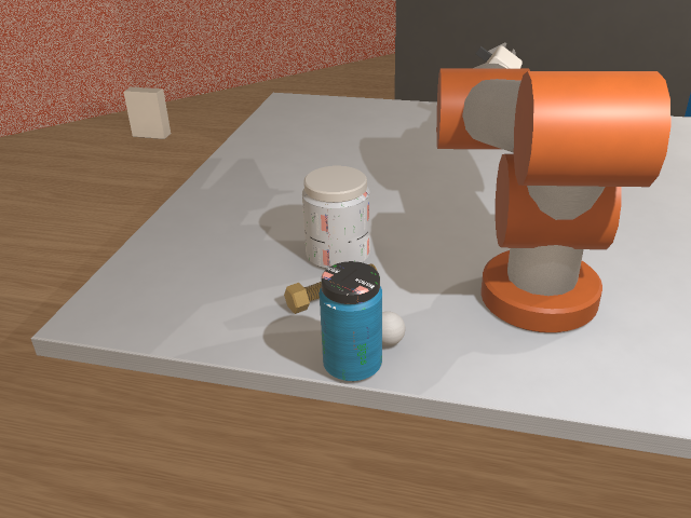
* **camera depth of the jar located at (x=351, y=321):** 0.69 m
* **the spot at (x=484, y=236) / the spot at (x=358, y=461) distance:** 0.74 m
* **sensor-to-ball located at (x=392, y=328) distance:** 0.77 m
